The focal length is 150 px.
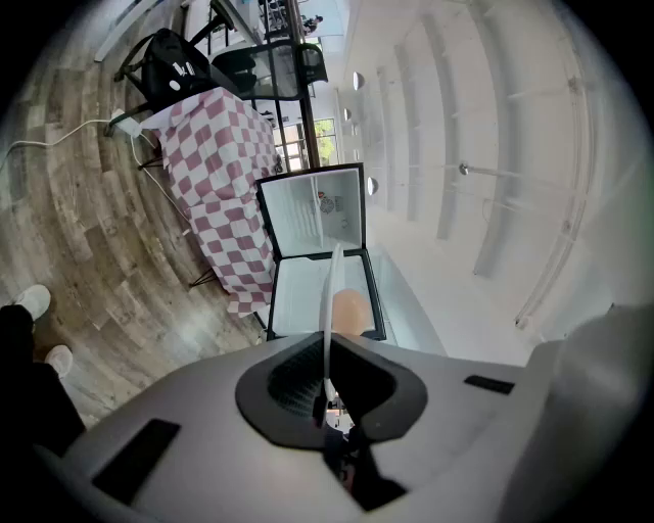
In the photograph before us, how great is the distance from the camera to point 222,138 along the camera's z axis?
16.22 inches

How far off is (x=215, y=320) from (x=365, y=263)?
132.3cm

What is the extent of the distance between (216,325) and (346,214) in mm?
1392

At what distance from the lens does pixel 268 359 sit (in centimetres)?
6.7

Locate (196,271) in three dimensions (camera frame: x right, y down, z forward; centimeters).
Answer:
(-101.3, 8.8, 99.6)

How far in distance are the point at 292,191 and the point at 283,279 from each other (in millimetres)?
488

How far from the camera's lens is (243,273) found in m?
0.73

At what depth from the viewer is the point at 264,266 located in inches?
27.50

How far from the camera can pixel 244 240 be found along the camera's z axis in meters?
0.63

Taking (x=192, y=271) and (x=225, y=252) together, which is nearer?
(x=225, y=252)

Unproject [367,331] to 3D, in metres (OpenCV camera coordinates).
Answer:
(0.149, 0.261, 0.522)

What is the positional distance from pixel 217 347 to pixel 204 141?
4.815 feet

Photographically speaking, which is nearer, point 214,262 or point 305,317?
point 305,317

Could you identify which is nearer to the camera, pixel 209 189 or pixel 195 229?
pixel 209 189

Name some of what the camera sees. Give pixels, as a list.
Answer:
- plate (330, 292)
- egg (349, 307)

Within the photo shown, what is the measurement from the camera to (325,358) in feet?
0.32

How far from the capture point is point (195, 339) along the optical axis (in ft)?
2.85

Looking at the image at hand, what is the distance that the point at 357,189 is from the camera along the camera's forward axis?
24.63 inches
